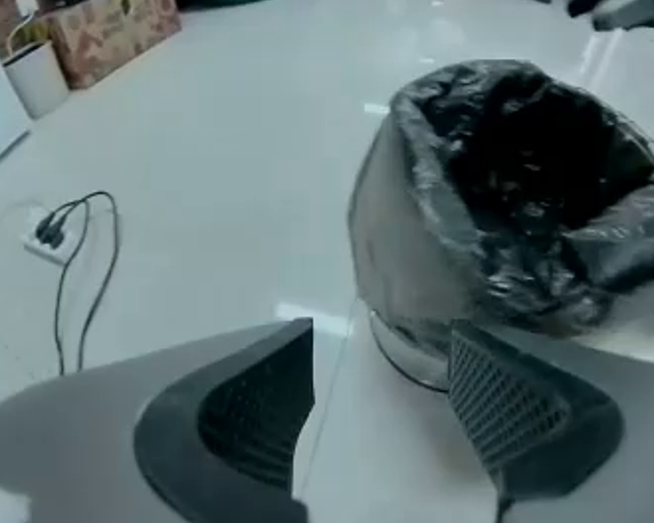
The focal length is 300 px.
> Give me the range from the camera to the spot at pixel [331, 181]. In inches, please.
Approx. 22.5 in
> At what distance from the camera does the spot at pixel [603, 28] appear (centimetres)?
Approx. 14.4 cm
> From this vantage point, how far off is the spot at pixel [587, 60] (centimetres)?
Approx. 86.0 cm
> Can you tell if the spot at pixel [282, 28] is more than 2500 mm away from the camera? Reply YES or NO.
NO
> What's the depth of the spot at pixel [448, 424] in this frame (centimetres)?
Approx. 35.4 cm
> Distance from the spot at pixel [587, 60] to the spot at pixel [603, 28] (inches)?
Approx. 54.6 in
